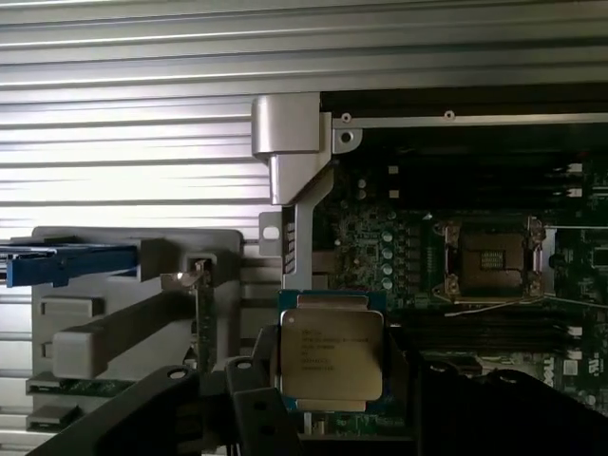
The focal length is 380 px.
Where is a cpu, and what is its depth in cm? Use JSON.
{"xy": [330, 353], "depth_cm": 13.8}
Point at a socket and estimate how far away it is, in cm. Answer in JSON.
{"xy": [491, 261], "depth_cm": 32.3}
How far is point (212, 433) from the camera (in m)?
0.098
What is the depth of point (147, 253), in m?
0.338
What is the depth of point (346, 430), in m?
0.327
